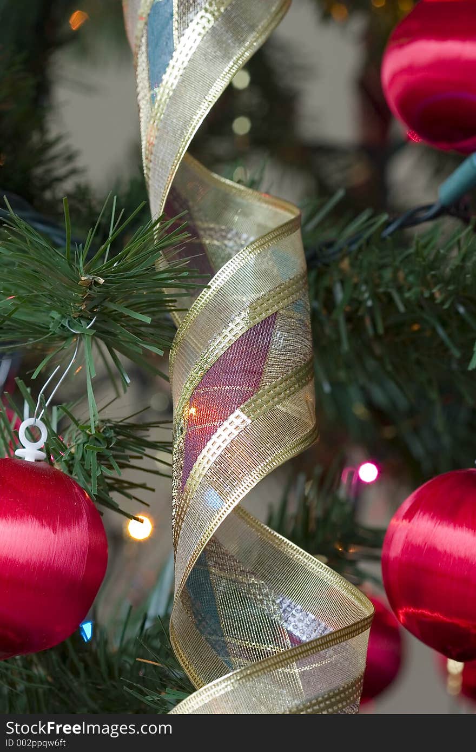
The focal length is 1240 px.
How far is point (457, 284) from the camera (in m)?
0.67
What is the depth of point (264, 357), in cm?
55.2
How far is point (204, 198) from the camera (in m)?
0.60
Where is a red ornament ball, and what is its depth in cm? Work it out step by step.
Pixel: (382, 652)
Opposite edges: (376, 696), (385, 606)
Size in pixels = √((385 − 376)² + (696 − 606)²) = 90 px
Physical size ≈ 5.0 cm
Distance from the camera = focal length × physical size ÷ size in pixels = 1240 × 5.0 ÷ 90 = 68.9 cm
